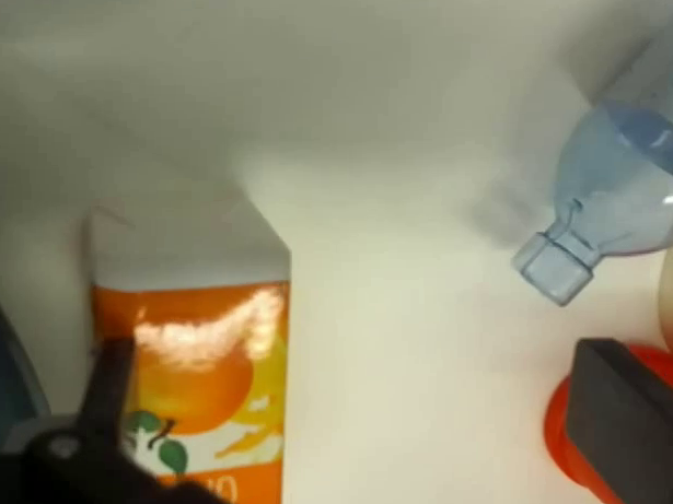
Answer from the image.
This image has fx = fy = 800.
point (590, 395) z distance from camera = 16 cm.
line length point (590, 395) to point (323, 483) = 10 cm.
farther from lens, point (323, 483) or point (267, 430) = Point (323, 483).
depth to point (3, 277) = 19 cm.
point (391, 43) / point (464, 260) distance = 6 cm.
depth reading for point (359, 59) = 19 cm.
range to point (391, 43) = 19 cm.
